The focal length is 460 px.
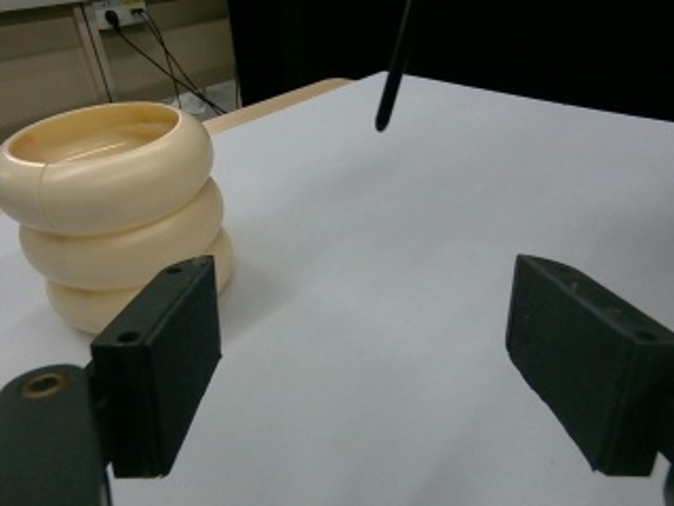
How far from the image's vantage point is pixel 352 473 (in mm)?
180

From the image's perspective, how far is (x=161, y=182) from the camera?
7.94 inches

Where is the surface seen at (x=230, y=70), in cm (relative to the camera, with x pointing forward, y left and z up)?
(177.6, 41.7, 71.3)

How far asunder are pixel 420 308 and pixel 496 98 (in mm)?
401

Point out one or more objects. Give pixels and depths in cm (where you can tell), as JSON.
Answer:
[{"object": "cream pot", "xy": [108, 205], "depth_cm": 19.1}, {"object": "brush", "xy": [392, 72]}]

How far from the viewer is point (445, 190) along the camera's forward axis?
14.41 inches

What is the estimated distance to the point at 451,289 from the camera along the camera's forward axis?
10.60 inches

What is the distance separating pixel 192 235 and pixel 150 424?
0.167 meters

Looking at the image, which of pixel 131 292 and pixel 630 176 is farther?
pixel 630 176

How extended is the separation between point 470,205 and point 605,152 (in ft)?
0.560

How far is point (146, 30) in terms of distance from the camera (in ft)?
5.019

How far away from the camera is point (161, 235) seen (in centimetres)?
21.2

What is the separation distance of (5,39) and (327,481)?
166.0 cm

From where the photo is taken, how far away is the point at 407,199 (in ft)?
1.171

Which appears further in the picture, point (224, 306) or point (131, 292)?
point (224, 306)

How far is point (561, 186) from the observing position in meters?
0.367

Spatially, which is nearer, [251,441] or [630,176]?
[251,441]

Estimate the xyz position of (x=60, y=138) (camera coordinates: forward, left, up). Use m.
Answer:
(0.245, 0.151, 0.063)
